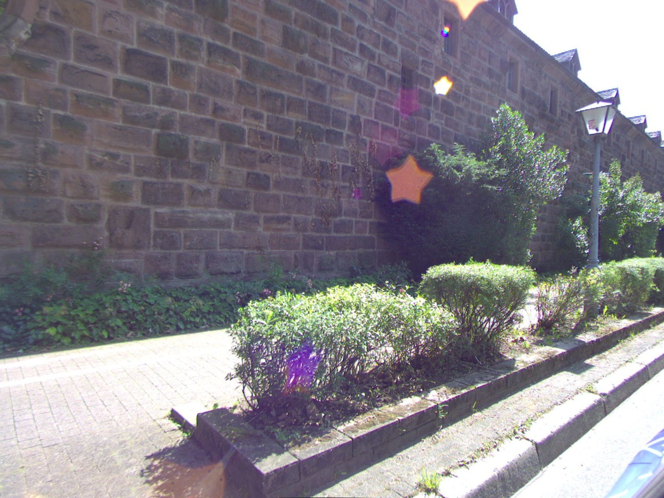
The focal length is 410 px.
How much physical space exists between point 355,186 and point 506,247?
487cm

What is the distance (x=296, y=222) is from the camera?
29.0 feet

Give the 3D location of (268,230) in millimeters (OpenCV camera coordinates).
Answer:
(-1301, -363, 8400)

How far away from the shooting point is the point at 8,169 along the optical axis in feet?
18.1

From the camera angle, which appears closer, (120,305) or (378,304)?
(120,305)

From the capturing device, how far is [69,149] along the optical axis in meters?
5.97

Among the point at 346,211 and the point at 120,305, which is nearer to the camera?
the point at 120,305

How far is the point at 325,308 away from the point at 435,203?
14.9 ft

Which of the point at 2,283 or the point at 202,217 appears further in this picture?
the point at 202,217

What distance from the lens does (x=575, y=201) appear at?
1786 centimetres

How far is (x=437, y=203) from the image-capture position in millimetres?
10538

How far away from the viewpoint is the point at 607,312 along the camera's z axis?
22.3 ft

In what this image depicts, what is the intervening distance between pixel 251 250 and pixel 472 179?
5.63 meters

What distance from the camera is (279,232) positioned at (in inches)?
338

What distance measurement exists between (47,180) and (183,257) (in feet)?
7.51

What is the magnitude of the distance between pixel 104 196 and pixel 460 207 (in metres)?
7.93

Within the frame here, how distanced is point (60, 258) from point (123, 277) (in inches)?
44.7

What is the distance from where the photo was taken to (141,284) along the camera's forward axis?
19.9 ft

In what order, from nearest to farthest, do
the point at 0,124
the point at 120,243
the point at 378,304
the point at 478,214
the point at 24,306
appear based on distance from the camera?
the point at 24,306, the point at 0,124, the point at 120,243, the point at 378,304, the point at 478,214

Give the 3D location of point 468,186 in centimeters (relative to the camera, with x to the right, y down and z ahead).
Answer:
(350, -154, 1060)

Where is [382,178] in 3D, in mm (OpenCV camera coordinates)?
(1236, -1687, 10212)

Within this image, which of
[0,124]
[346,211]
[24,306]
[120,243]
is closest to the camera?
[24,306]

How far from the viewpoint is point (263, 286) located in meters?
6.71
